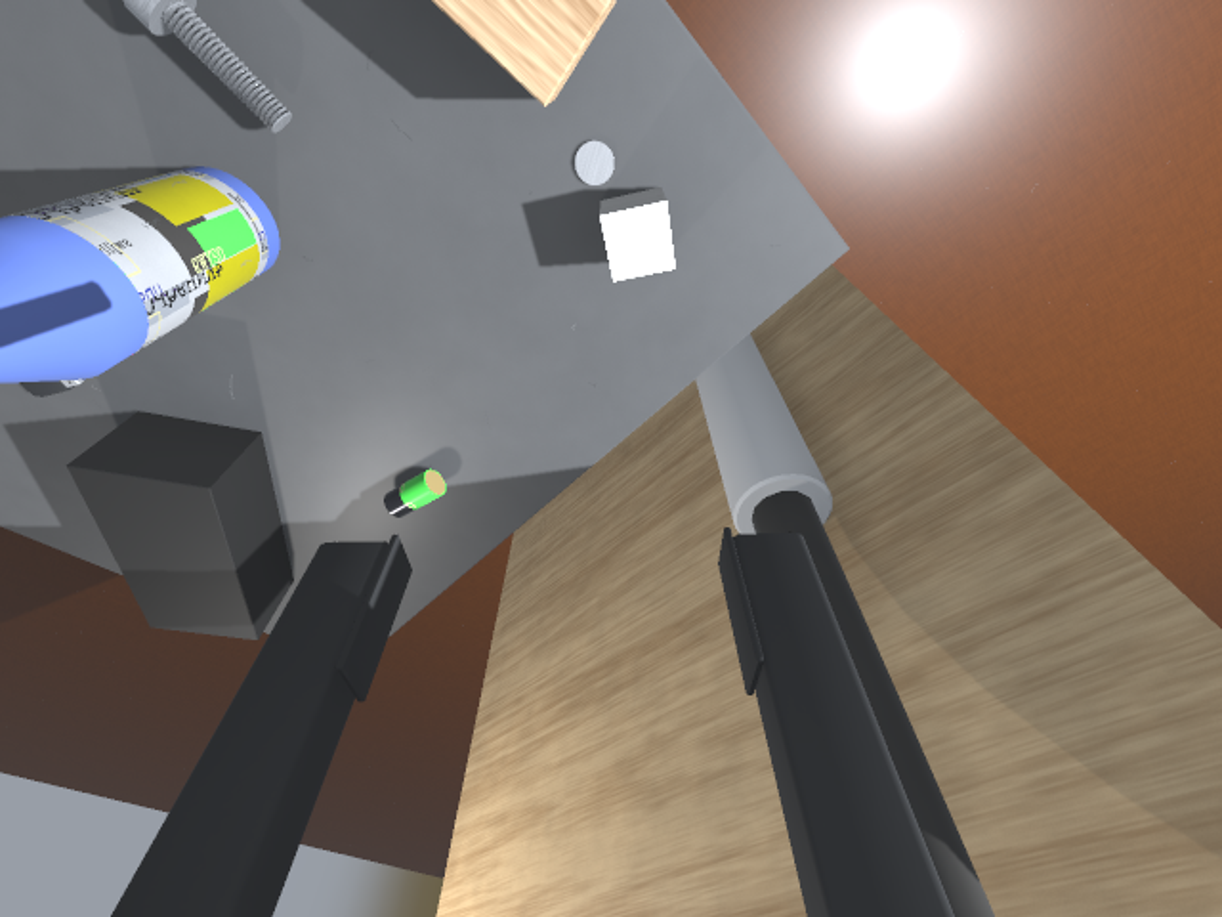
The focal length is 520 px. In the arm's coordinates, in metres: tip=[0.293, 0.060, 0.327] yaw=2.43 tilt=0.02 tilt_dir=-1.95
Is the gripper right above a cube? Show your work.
Cube: at (638, 234)
Where the gripper would land: (596, 201)
Gap right in the picture ≈ 0.026 m
Gap up in the picture ≈ -0.010 m
Picture right, in the arm's axes = (cos(yaw), sin(yaw)) = (cos(2.43), sin(2.43)) = (-0.757, 0.653)
Picture up, in the arm's axes = (-sin(yaw), cos(yaw)) = (-0.653, -0.757)
Move = gap right × picture right + gap up × picture up = 0.026 × (-0.757, 0.653) + (-0.010) × (-0.653, -0.757) = (-0.013, 0.025) m
New position = tip + move = (0.293, 0.060) + (-0.013, 0.025) = (0.280, 0.085) m
Distance to move = √((-0.013)² + 0.025²) = 0.028 m
Lined up (within 0.02 m)? 0.028 ≥ 0.02, so no
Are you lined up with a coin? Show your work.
Coin: at (594, 163)
Where the gripper would land: (596, 201)
Gap right in the picture ≈ 0.000 m
Gap up in the picture ≈ 0.022 m
Picture right, in the arm's axes = (cos(yaw), sin(yaw)) = (cos(2.43), sin(2.43)) = (-0.757, 0.653)
Picture up, in the arm's axes = (-sin(yaw), cos(yaw)) = (-0.653, -0.757)
Move = gap right × picture right + gap up × picture up = 0.000 × (-0.757, 0.653) + 0.022 × (-0.653, -0.757) = (-0.014, -0.017) m
New position = tip + move = (0.293, 0.060) + (-0.014, -0.017) = (0.279, 0.043) m
Distance to move = √((-0.014)² + (-0.017)²) = 0.022 m
Lined up (within 0.02 m)? 0.022 ≥ 0.02, so no
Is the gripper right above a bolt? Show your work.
Bolt: at (212, 54)
Where the gripper would land: (596, 201)
Gap right in the picture ≈ -0.198 m
Gap up in the picture ≈ 0.078 m
Picture right, in the arm's axes = (cos(yaw), sin(yaw)) = (cos(2.43), sin(2.43)) = (-0.757, 0.653)
Picture up, in the arm's axes = (-sin(yaw), cos(yaw)) = (-0.653, -0.757)
Move = gap right × picture right + gap up × picture up = -0.198 × (-0.757, 0.653) + 0.078 × (-0.653, -0.757) = (0.099, -0.188) m
New position = tip + move = (0.293, 0.060) + (0.099, -0.188) = (0.392, -0.128) m
Distance to move = √(0.099² + (-0.188)²) = 0.212 m
Lined up (within 0.02 m)? 0.212 ≥ 0.02, so no
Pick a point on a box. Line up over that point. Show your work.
Box: at (189, 522)
Where the gripper would land: (596, 201)
Gap right in the picture ≈ -0.323 m
Gap up in the picture ≈ -0.209 m
Picture right, in the arm's axes = (cos(yaw), sin(yaw)) = (cos(2.43), sin(2.43)) = (-0.757, 0.653)
Picture up, in the arm's axes = (-sin(yaw), cos(yaw)) = (-0.653, -0.757)
Move = gap right × picture right + gap up × picture up = -0.323 × (-0.757, 0.653) + (-0.209) × (-0.653, -0.757) = (0.381, -0.053) m
New position = tip + move = (0.293, 0.060) + (0.381, -0.053) = (0.674, 0.007) m
Distance to move = √(0.381² + (-0.053)²) = 0.385 m
Already lined up (within 0.02 m)? 0.385 ≥ 0.02, so no
